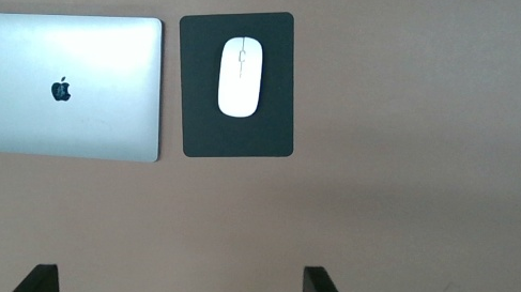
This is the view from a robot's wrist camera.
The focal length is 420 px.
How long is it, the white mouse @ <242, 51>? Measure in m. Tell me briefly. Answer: The real-world length of the white mouse @ <242, 51> comes to approximately 0.114 m.
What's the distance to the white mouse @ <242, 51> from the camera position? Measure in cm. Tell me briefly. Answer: The white mouse @ <242, 51> appears at a camera distance of 58.7 cm.
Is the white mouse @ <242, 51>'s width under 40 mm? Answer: No
